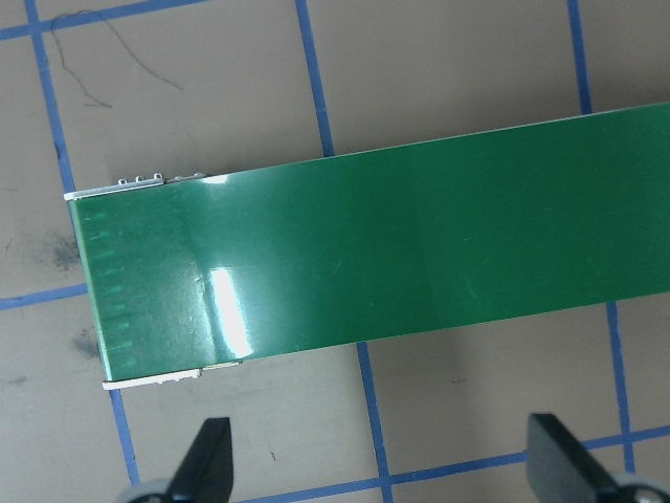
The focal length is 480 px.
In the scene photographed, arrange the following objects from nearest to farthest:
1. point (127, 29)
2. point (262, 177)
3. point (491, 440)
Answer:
point (262, 177) → point (127, 29) → point (491, 440)

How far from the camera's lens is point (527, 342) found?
0.47m

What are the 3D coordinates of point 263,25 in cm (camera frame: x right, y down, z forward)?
(-7.1, -20.2, 43.9)

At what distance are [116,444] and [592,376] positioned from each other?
466 millimetres

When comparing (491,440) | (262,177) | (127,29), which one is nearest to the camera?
(262,177)

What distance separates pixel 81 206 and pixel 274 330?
18.1 cm

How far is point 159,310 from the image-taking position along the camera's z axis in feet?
1.27

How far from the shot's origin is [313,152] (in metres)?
0.45

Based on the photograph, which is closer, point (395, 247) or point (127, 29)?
point (395, 247)

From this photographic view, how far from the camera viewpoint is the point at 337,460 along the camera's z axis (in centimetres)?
47.3

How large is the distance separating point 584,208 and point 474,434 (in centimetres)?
23.9

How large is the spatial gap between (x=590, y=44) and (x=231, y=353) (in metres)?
0.42

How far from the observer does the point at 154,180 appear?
0.38 meters

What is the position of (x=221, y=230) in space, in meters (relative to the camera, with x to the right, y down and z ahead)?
(-0.095, -0.015, 0.384)

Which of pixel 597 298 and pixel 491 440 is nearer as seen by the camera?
pixel 597 298

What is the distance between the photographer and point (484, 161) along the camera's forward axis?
15.00 inches

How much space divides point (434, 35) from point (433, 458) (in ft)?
1.32

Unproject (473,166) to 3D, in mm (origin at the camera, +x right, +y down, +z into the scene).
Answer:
(104, -65, 381)

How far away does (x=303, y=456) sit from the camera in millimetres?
472

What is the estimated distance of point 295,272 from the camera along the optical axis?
1.271ft

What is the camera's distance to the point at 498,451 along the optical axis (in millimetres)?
473

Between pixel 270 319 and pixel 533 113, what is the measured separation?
0.30 meters

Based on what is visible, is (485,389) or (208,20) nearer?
(208,20)
